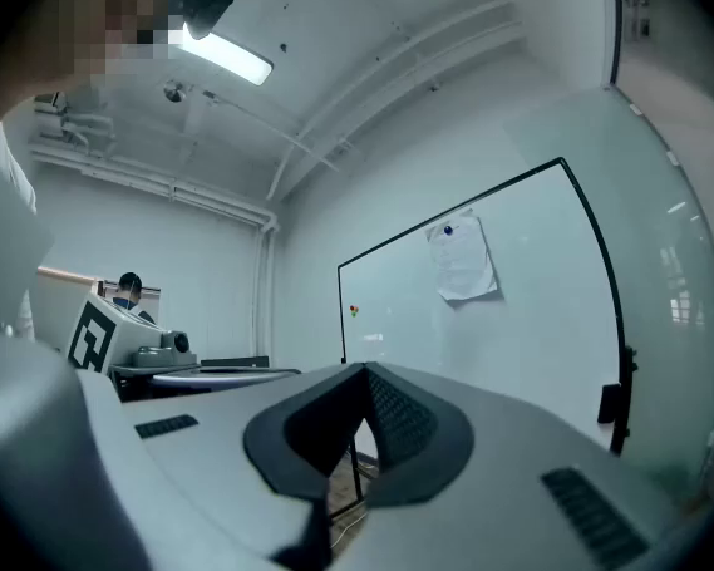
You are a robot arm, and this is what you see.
Estimate how far the point at (x=446, y=331) lies from the point at (x=264, y=338) in the physical scene. (in centimetres) Don't use digits.
Two hundred thirty-two centimetres
Let me know the depth of the point at (x=412, y=103). (in centimetres) Don't use digits.
One hundred forty-five centimetres
Which is closest to the camera between the point at (x=446, y=331) and the point at (x=208, y=339)?
The point at (x=446, y=331)
